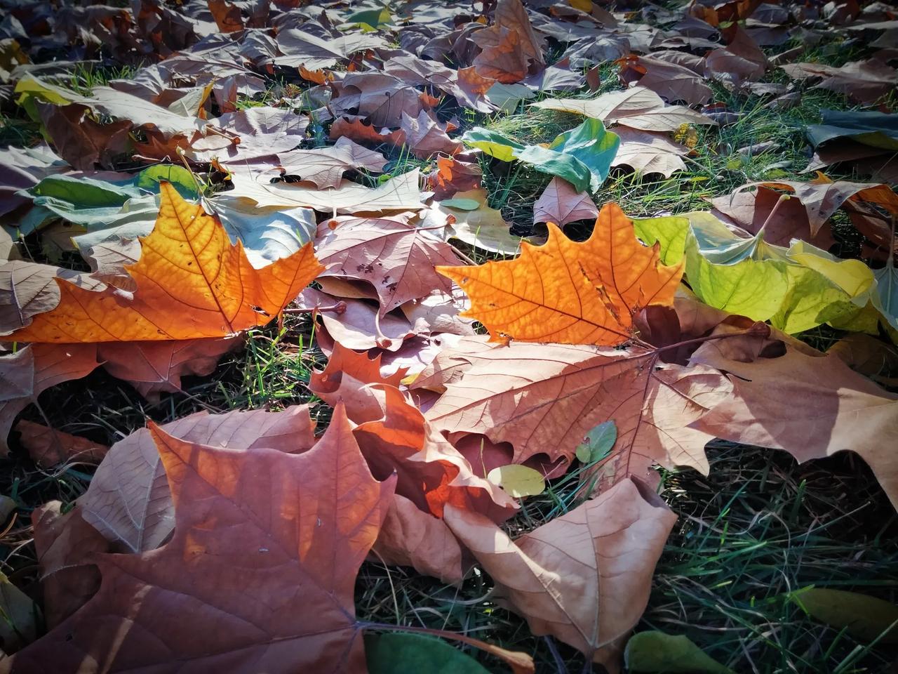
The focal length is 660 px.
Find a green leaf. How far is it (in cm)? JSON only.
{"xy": [760, 273], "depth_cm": 32.0}
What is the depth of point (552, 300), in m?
0.337
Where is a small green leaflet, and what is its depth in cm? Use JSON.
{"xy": [518, 480], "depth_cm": 31.0}
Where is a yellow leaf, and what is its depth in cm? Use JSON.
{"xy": [179, 286], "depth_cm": 35.2}
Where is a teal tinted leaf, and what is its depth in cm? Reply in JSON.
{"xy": [558, 166], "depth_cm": 50.6}
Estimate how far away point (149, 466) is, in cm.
30.7
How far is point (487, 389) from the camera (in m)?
0.324
